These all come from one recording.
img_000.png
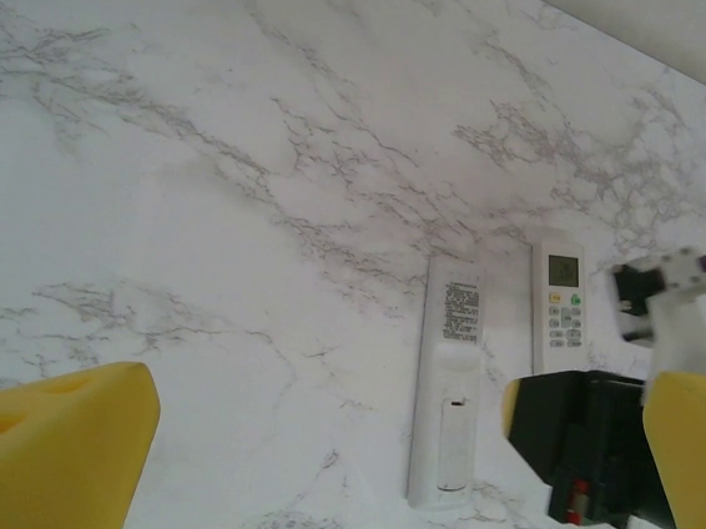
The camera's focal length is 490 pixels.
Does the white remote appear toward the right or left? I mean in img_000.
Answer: right
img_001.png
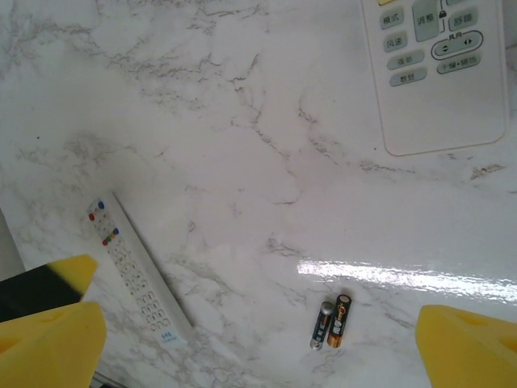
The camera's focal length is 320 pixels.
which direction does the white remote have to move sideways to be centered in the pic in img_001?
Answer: right
